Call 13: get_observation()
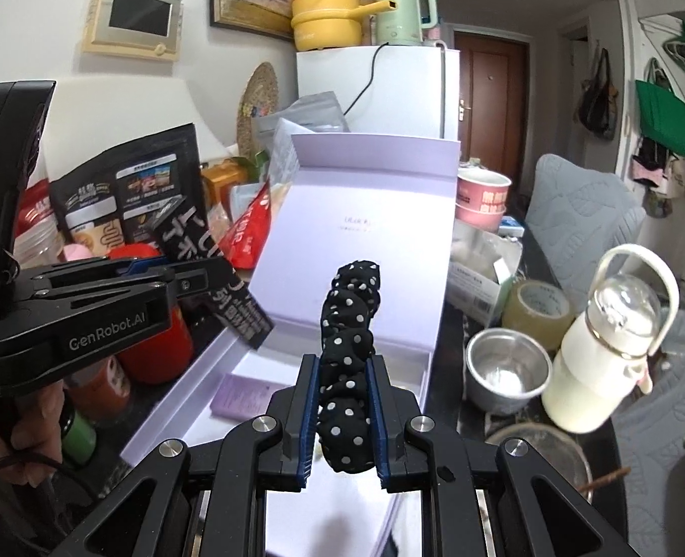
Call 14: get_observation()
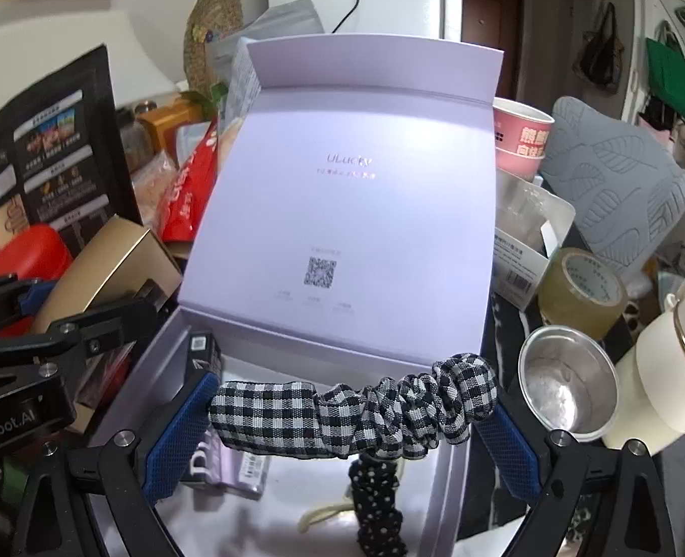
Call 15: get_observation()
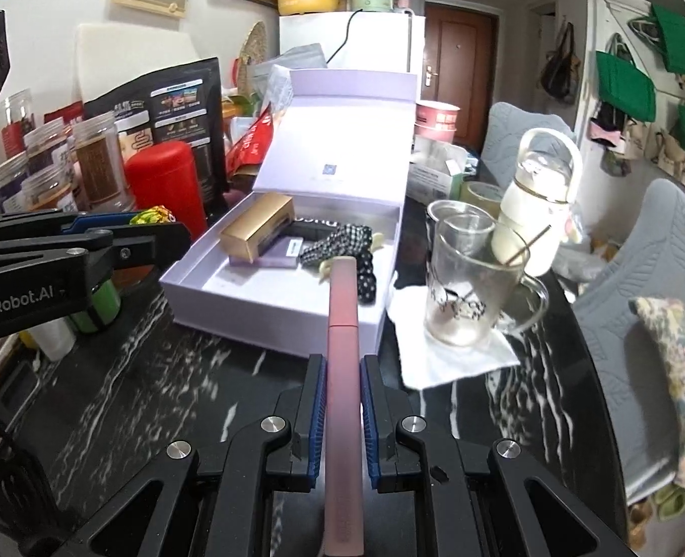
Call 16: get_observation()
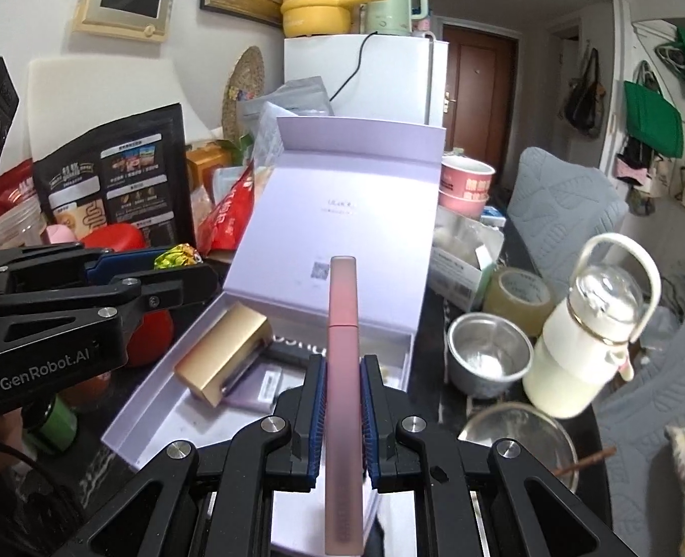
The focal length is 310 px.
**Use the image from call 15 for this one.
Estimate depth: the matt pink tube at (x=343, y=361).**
The depth is 11.8 centimeters.

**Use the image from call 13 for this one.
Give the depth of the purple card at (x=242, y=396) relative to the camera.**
The purple card at (x=242, y=396) sits about 29.3 centimeters away.

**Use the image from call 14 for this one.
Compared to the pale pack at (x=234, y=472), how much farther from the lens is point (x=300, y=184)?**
5.8 centimeters behind.

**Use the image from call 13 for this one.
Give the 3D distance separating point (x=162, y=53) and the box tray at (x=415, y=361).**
Estimated: 68.2 centimeters.

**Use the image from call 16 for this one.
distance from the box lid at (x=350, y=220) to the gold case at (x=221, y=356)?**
20.4 centimeters or so.

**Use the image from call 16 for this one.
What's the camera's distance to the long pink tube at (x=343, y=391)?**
Around 11.1 centimeters.

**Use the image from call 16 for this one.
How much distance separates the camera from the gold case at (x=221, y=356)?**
26.4 centimeters.

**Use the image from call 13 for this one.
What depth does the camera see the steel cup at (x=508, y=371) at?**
It's roughly 30.9 centimeters from the lens.

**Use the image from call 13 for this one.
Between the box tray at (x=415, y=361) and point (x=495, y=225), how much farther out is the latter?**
That's about 11.3 centimeters.

